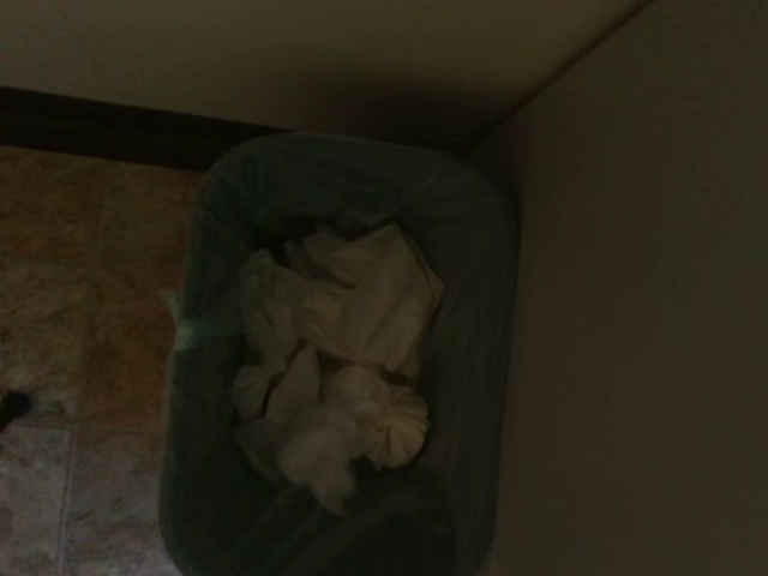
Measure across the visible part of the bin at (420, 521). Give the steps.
Real size ≈ 28.3 cm
Opposite edges: (174, 349), (506, 374)
Apparent size = √((506 − 174)² + (374 − 349)²) = 333 px
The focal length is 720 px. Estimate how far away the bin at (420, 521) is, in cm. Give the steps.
Distance = focal length × real size / apparent size = 720 × 28.3 / 333 = 61.2 cm
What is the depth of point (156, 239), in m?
0.975
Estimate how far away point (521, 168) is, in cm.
65.3
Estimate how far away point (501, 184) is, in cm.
69.2
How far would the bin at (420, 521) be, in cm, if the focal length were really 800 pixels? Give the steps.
Distance = focal length × real size / apparent size = 800 × 28.3 / 333 = 68.0 cm
